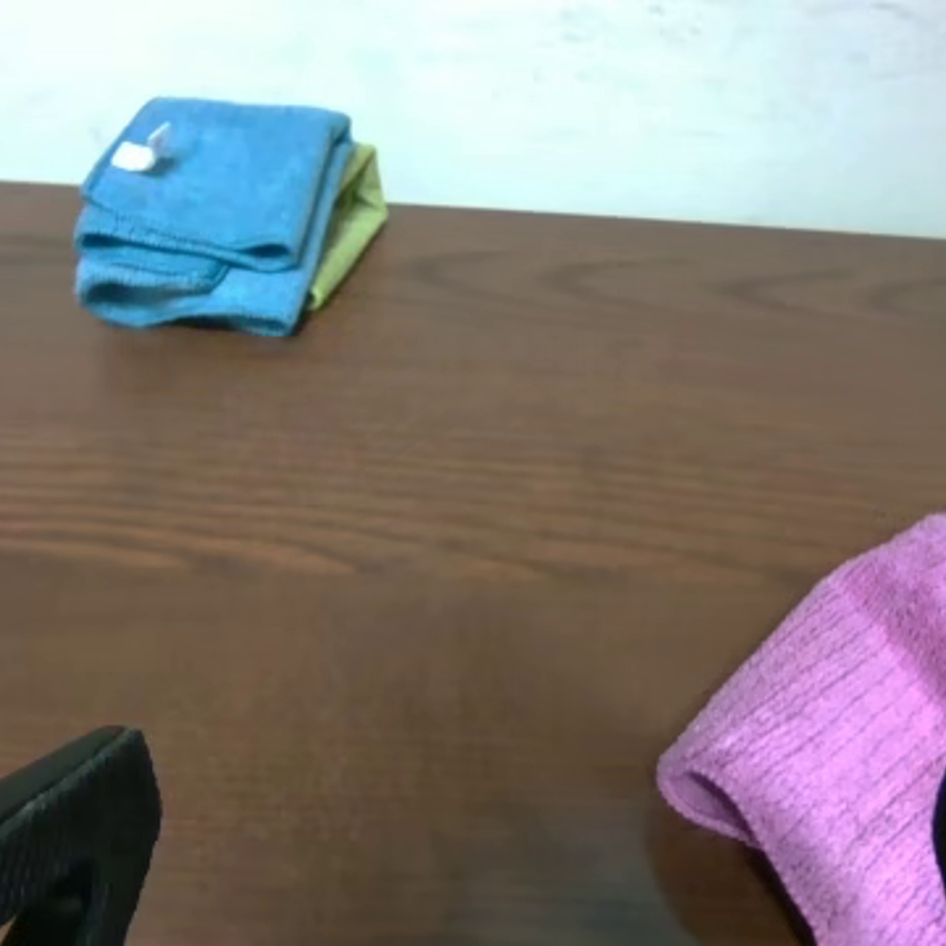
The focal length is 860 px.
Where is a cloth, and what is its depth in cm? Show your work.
Pixel: (203, 227)
Opposite edges: (84, 207), (326, 224)
Apparent span = sqrt((326 - 84)^2 + (224 - 207)^2) = 243 px
Physical span: about 11.8 cm
Distance from the camera = focal length * physical span / apparent span = 860 * 11.8 / 243 = 41.8 cm
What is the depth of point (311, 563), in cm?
33.0
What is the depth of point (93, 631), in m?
0.296
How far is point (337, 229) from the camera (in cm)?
50.2
